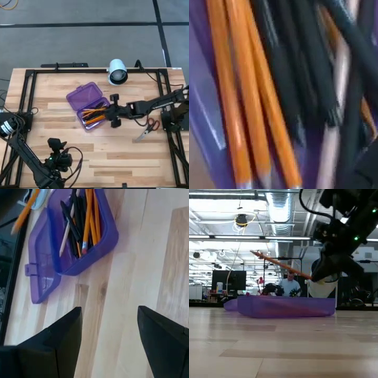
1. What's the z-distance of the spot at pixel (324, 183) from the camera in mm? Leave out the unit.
169
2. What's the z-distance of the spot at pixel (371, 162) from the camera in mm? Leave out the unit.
78
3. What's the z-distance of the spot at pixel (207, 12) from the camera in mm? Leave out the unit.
178
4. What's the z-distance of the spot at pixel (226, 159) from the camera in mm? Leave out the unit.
169
